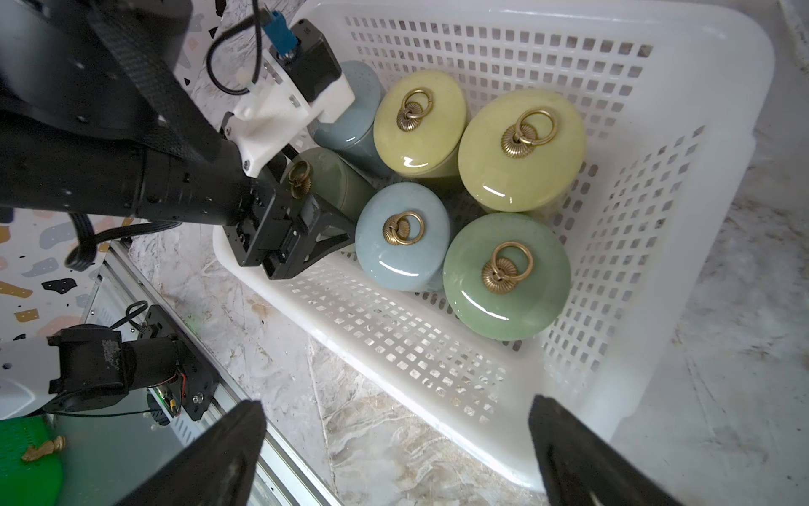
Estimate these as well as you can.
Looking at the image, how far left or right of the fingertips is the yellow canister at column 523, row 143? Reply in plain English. Roughly 7.8 cm right for the yellow canister at column 523, row 143.
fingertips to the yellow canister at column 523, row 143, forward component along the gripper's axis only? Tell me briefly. Close to 12.8 cm.
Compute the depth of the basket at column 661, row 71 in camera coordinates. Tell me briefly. Estimated at 17.5 cm.
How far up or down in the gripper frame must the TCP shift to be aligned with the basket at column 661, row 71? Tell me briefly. Just 10.3 cm up.
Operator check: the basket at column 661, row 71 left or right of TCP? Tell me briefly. My answer: right.
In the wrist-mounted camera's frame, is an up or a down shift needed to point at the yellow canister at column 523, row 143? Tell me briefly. Needs to go up.
